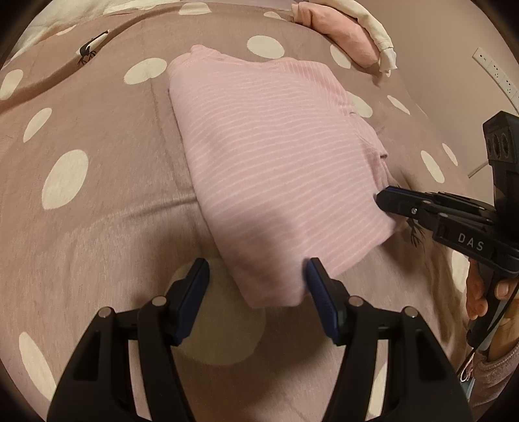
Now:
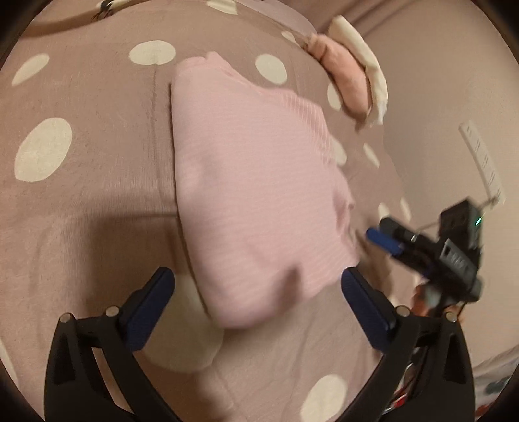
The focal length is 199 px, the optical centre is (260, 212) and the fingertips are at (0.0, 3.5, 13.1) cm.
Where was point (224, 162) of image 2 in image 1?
[230, 135]
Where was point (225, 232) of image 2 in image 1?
[244, 205]
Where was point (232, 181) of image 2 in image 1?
[242, 151]
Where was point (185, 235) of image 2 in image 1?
[205, 216]
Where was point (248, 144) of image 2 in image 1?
[254, 112]
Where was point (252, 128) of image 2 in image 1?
[256, 97]
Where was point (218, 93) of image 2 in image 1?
[212, 77]
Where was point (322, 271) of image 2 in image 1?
[365, 230]
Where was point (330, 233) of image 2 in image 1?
[367, 188]
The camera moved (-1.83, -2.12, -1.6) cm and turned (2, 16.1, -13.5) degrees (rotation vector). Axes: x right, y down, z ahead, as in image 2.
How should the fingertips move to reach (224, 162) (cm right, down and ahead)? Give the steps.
In image 1: (230, 135)
Lens distortion: small
Without the rotation = (230, 135) rotated by (-2, -16.1, 13.5) degrees = (190, 126)
Parallax in y = 126 - 162 = -36 px
Pixels from centre = 126 - 212 = -86 px
Depth = (focal length × move down - pixels from centre × move ahead) / parallax = (199 × (-2.12) - (-86) × (-1.6)) / (-36) = (-421.88 - 137.6) / (-36) = -559.48 / (-36) = 15.5 cm
Right of the camera ≈ -2.9 cm
Down from the camera ≈ -4.1 cm
From the fingertips = (right, down, depth) - fingertips = (-2.9, -4.1, 15.5) - (0.0, 3.5, 13.1) = (-2.9, -7.6, 2.4) cm
Between the fingers? no
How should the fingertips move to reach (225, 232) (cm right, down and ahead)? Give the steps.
In image 1: (244, 205)
Lens distortion: small
Without the rotation = (244, 205) rotated by (-2, -16.1, 13.5) degrees = (187, 201)
Parallax in x = 187 - 225 = -38 px
Pixels from centre = 187 - 260 = -73 px
Depth = (focal length × move right - pixels from centre × move ahead) / parallax = (199 × (-1.83) - (-73) × (-1.6)) / (-38) = (-364.17 - 116.8) / (-38) = -480.97 / (-38) = 12.7 cm
Right of the camera = (x - centre x) × depth / focal length = (225 - 260) × 12.7 / 199 = -2.2 cm
Down from the camera = (y - centre y) × depth / focal length = (232 - 212) × 12.7 / 199 = 1.3 cm
From the fingertips = (right, down, depth) - fingertips = (-2.2, 1.3, 12.7) - (0.0, 3.5, 13.1) = (-2.2, -2.2, -0.4) cm
Between the fingers? no
